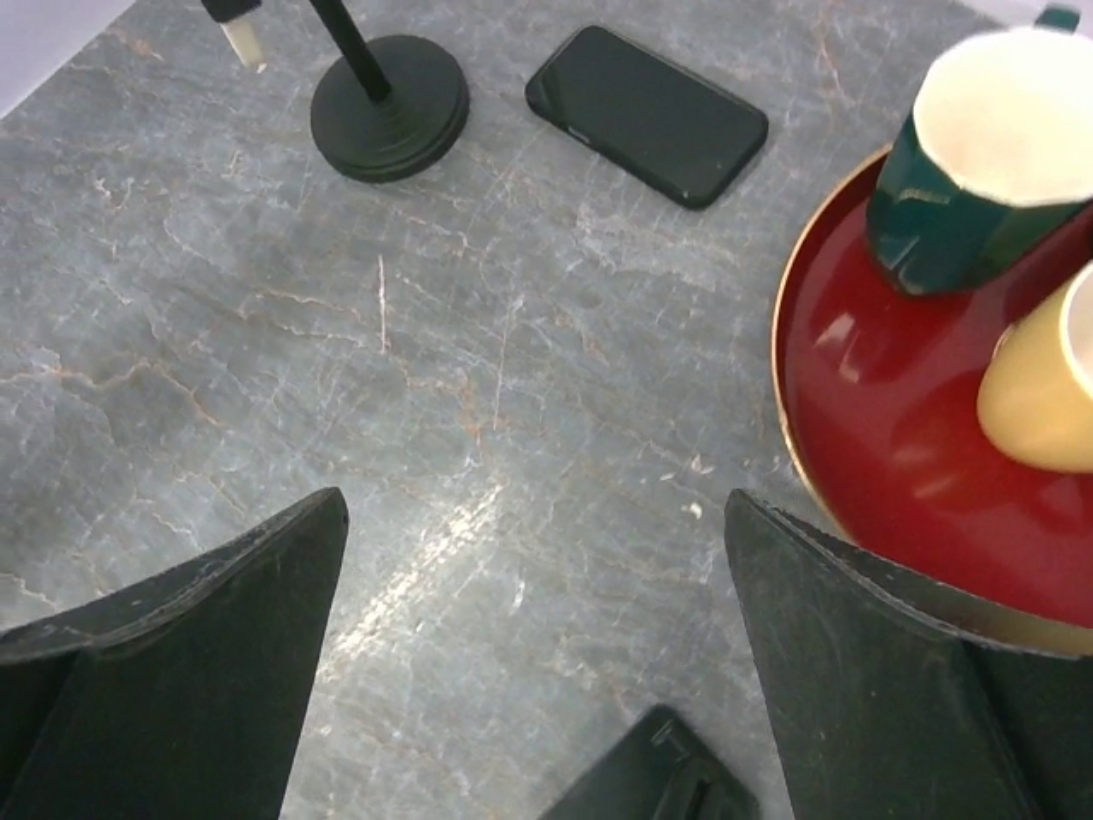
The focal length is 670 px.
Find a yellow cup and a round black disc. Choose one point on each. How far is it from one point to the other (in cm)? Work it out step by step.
Yellow cup: pixel (1034, 405), depth: about 28.0 cm
Round black disc: pixel (385, 140), depth: about 44.1 cm
Difference in the image plane: about 36.0 cm
Depth difference = 44.1 - 28.0 = 16.1 cm
Distance = sqrt(difference in the image plane^2 + depth difference^2) = sqrt(36.0^2 + 16.1^2) = 39.4 cm
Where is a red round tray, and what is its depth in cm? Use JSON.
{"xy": [878, 368], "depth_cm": 36.0}
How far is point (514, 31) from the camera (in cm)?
46.7
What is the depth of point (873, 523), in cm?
33.7
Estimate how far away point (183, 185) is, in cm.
48.2
